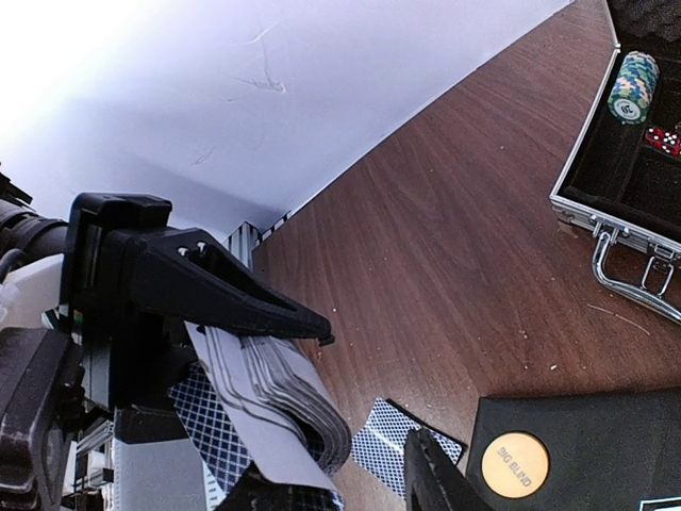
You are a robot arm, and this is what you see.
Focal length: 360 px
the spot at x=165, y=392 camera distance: 12.4cm
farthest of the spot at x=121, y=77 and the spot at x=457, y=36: The spot at x=457, y=36
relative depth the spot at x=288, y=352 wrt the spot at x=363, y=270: -27.8cm
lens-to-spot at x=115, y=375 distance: 10.9cm
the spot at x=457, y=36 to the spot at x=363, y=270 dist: 37.6cm
